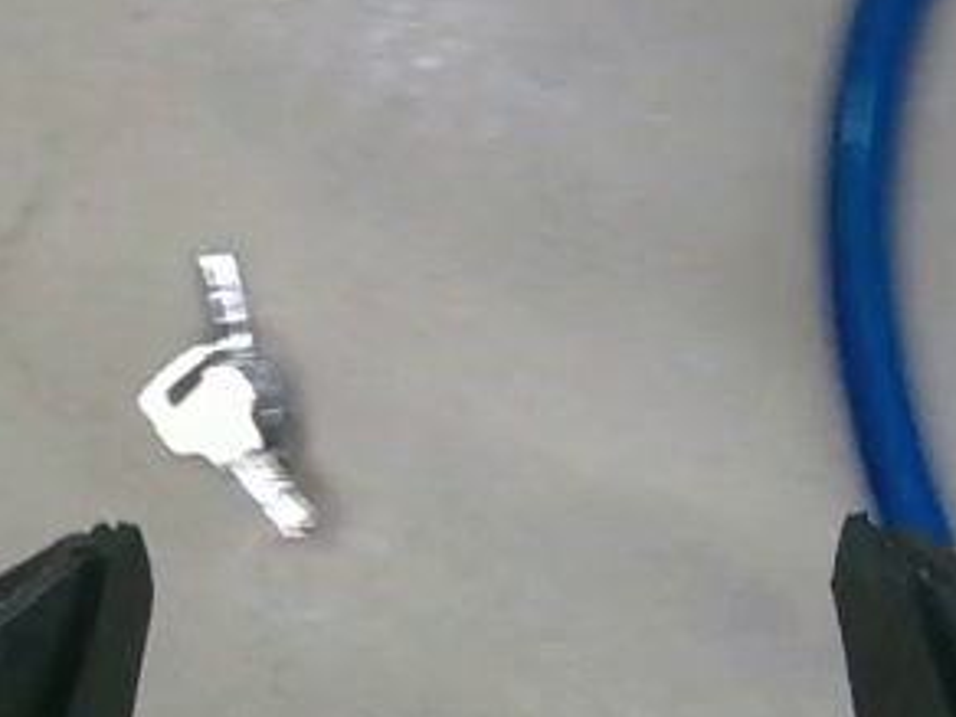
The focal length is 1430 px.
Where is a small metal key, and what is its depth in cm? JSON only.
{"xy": [204, 394], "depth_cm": 26.9}
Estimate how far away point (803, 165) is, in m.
0.245
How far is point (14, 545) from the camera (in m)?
0.283
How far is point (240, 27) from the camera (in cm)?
26.8
